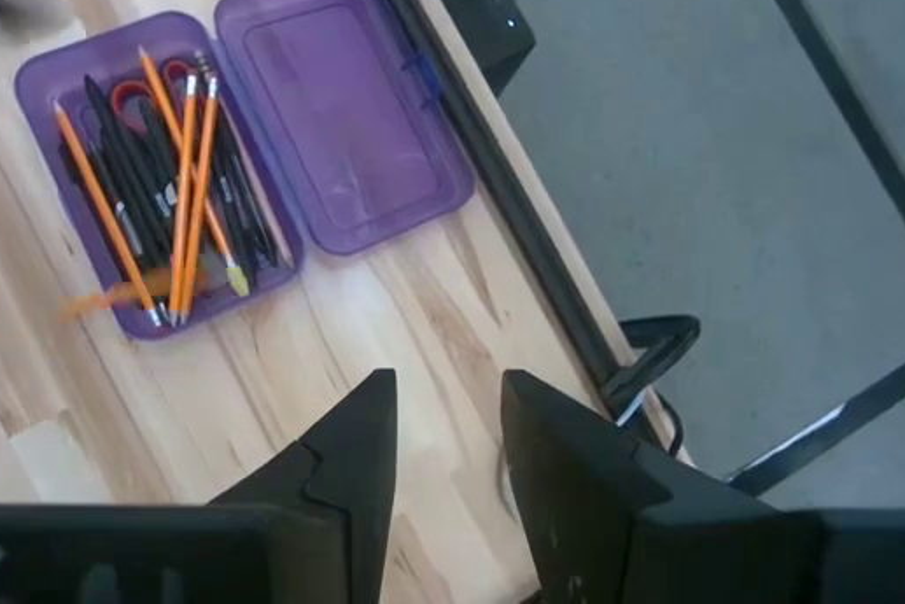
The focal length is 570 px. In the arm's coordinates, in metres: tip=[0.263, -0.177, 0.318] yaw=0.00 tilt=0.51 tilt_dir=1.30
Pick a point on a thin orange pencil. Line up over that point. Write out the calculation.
Thin orange pencil: pixel (189, 97)
Where the gripper would land: (348, 373)
Error right in the picture ≈ -0.120 m
Error up in the picture ≈ 0.201 m
Picture right, in the arm's axes = (cos(yaw), sin(yaw)) = (cos(0.00), sin(0.00)) = (1.000, 0.000)
Picture up, in the arm's axes = (-sin(yaw), cos(yaw)) = (0.000, 1.000)
Move = error right * picture right + error up * picture up = -0.120 * (1.000, 0.000) + 0.201 * (0.000, 1.000) = (-0.120, 0.201) m
New position = tip + move = (0.263, -0.177) + (-0.120, 0.201) = (0.143, 0.024) m
Length of the move = sqrt((-0.120)^2 + 0.201^2) = 0.234 m
Lined up to begin with (within 0.02 m)? 0.234 >= 0.02, so no
